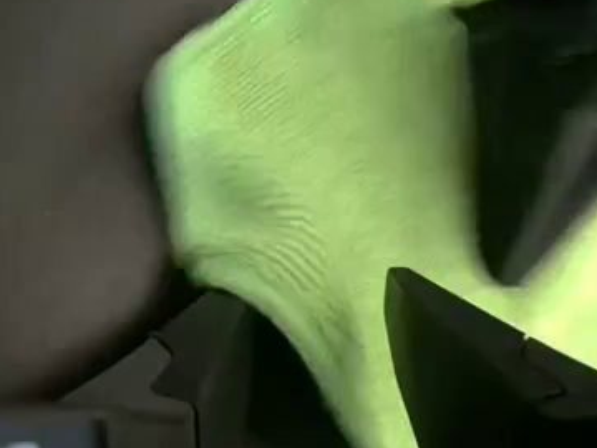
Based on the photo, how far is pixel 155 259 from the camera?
10.8 cm

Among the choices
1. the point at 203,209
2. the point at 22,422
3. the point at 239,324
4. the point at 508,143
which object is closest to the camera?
the point at 22,422

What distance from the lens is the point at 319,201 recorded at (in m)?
0.128

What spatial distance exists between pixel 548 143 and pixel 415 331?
78 mm

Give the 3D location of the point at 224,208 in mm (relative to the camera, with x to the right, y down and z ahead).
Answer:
(-16, -3, 114)

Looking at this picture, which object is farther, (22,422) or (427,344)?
(427,344)

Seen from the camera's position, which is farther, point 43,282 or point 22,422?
point 43,282

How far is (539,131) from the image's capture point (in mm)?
142

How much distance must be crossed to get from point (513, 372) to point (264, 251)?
61mm

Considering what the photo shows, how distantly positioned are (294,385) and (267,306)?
0.75 inches

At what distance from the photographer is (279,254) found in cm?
11.8

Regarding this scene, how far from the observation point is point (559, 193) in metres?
0.147

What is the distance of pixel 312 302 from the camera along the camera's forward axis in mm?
120

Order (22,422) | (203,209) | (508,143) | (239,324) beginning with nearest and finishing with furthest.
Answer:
(22,422) < (239,324) < (203,209) < (508,143)

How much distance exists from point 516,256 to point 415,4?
0.078 metres

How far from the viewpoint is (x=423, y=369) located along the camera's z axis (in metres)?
0.088

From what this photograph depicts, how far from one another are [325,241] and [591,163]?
79mm

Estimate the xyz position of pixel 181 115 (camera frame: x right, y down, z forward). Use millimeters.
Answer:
(-25, -23, 113)

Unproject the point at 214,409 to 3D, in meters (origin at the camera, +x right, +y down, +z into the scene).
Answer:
(-0.011, 0.023, 0.069)

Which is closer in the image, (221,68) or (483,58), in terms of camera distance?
(221,68)

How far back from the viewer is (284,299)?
0.116 metres

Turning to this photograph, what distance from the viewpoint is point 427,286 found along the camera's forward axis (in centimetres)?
9.8

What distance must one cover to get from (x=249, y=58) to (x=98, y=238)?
5.5cm
